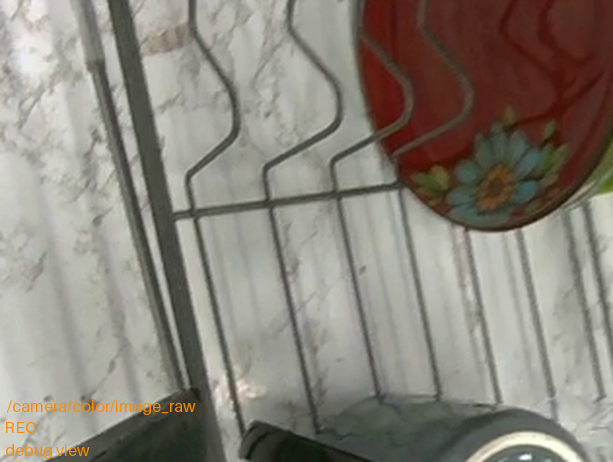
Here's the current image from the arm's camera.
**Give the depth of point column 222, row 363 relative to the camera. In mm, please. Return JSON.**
{"answer_mm": 319}

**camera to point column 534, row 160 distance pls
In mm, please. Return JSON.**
{"answer_mm": 278}

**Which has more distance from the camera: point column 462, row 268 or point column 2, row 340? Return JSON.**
{"answer": "point column 462, row 268"}

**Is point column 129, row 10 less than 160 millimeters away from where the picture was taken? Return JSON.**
{"answer": false}

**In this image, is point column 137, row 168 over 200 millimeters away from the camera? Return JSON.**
{"answer": true}

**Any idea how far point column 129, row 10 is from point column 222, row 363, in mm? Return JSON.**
{"answer_mm": 144}

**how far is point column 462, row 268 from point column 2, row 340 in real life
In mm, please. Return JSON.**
{"answer_mm": 200}

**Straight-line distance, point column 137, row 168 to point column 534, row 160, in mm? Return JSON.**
{"answer_mm": 156}

